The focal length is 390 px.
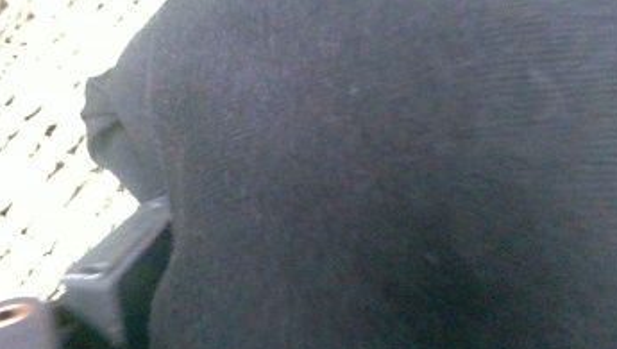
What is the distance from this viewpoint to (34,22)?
127mm

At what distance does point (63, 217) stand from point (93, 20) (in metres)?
0.064

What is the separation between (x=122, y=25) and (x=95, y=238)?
6.8cm

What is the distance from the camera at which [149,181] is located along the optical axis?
10.3 centimetres

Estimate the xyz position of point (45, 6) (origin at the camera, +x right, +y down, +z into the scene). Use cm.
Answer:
(-8.4, -5.4, 12.7)

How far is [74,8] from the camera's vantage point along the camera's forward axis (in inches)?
5.11

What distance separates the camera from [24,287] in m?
0.109

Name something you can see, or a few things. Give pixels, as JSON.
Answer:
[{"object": "dark knitted cloth", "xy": [424, 192]}]

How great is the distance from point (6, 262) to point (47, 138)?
1.46 inches

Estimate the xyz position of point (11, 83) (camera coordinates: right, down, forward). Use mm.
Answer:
(-92, -28, 124)

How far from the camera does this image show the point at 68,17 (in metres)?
0.129

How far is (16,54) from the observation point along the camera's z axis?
0.414 ft

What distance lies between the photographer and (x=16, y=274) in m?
0.110

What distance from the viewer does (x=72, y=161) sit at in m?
0.117
